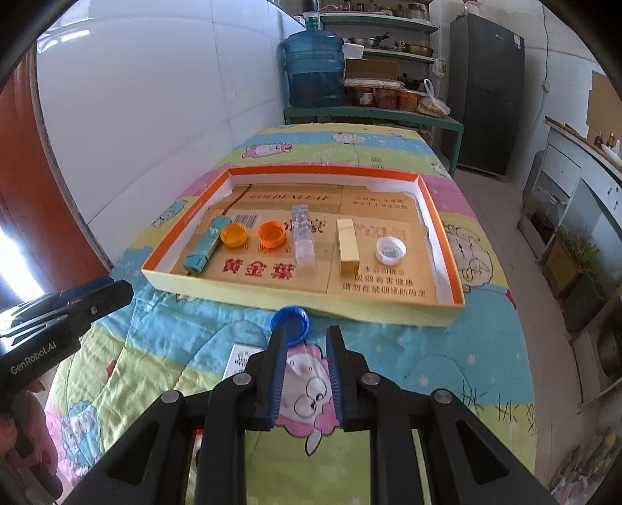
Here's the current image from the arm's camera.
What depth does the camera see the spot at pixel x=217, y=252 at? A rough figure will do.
About 26 centimetres
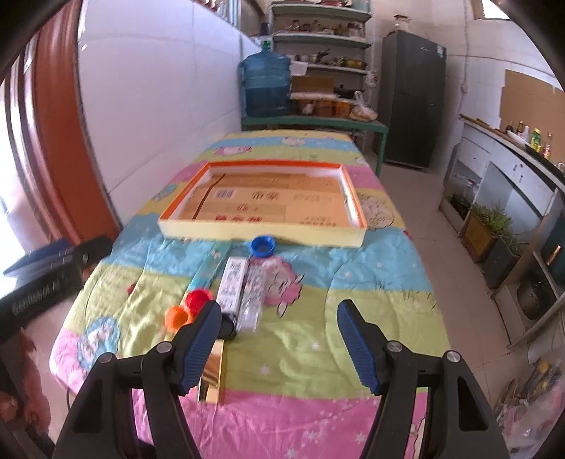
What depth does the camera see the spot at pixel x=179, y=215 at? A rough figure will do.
About 35 centimetres
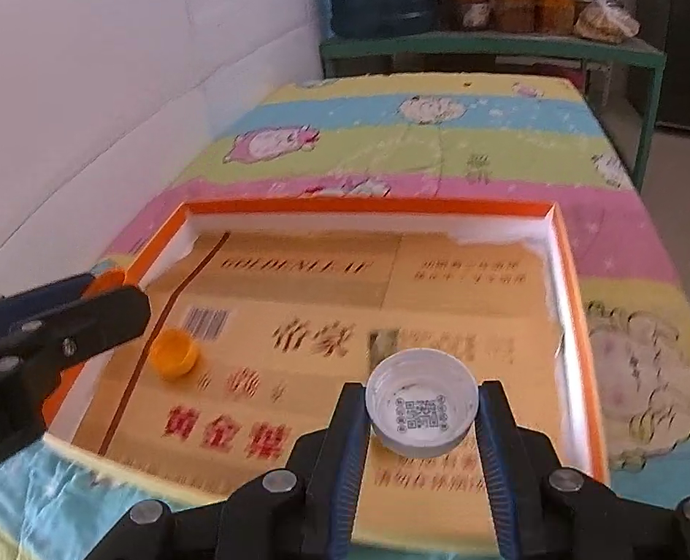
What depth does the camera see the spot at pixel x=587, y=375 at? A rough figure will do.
About 18 centimetres
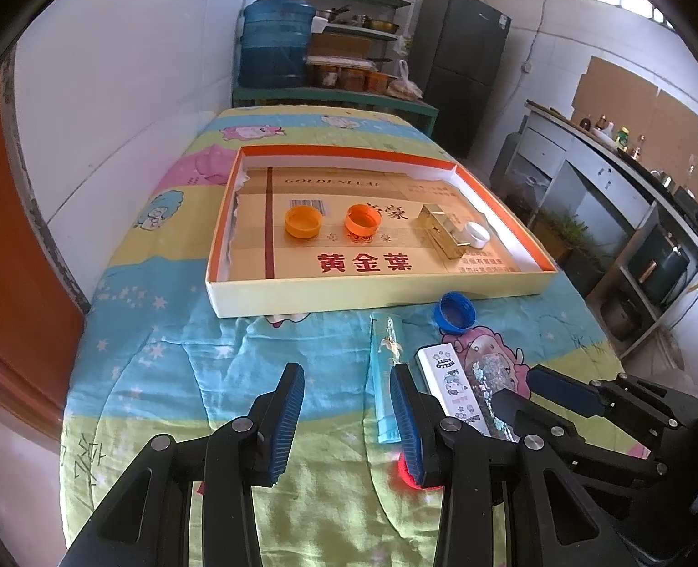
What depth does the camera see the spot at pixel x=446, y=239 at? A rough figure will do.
About 25 centimetres
